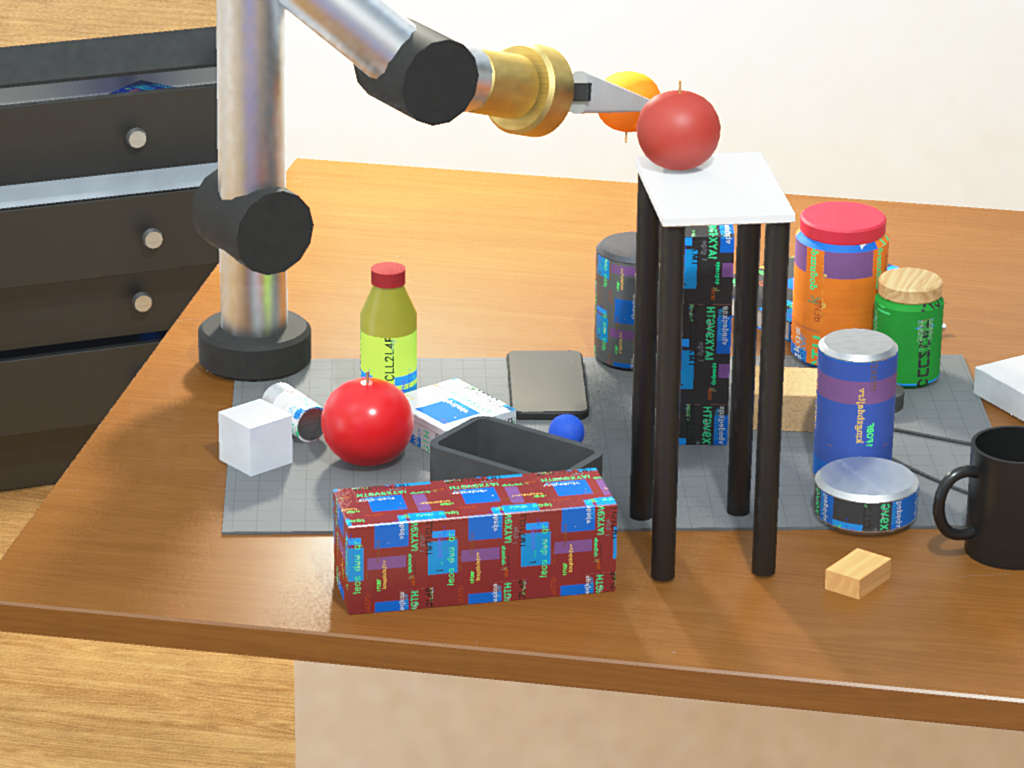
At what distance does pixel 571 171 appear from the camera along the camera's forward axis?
12.047ft

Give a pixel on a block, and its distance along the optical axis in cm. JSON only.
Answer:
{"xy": [857, 573], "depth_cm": 279.0}

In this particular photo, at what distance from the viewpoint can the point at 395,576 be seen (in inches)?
108.18

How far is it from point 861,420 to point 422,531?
41.9 cm

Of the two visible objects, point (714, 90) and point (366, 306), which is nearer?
point (366, 306)

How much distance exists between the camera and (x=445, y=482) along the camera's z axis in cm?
279.9

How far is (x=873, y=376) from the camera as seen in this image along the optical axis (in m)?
2.92

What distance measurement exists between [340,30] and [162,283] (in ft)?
6.32

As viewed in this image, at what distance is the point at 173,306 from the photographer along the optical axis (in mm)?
4972

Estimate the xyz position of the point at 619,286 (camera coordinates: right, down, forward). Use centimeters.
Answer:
(9.6, -8.7, 316.3)

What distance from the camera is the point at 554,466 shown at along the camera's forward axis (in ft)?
9.56

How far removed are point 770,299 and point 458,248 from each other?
0.81 meters

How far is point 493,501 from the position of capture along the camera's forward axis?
108.94 inches

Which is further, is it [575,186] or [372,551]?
[575,186]

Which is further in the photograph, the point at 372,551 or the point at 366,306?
the point at 366,306

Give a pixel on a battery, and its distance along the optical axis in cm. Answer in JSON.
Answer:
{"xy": [298, 409], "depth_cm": 303.6}

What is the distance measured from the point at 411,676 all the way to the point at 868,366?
3.769 ft

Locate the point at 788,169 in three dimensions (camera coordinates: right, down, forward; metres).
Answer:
(0.282, -0.219, 3.627)

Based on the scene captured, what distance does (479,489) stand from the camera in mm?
2787
